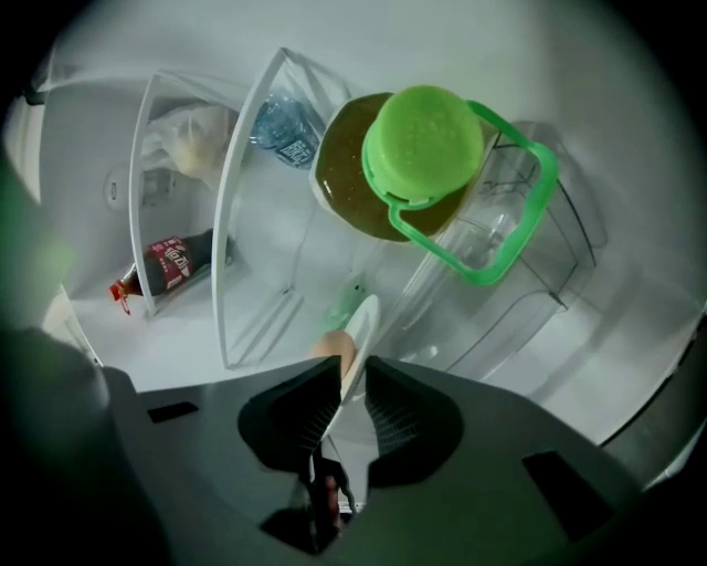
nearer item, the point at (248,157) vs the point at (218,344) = point at (218,344)
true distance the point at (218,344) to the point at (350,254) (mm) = 325
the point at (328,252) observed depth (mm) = 414
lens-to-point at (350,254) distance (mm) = 413
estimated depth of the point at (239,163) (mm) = 105
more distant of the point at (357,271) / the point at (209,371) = point at (357,271)
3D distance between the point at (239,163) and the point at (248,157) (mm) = 327
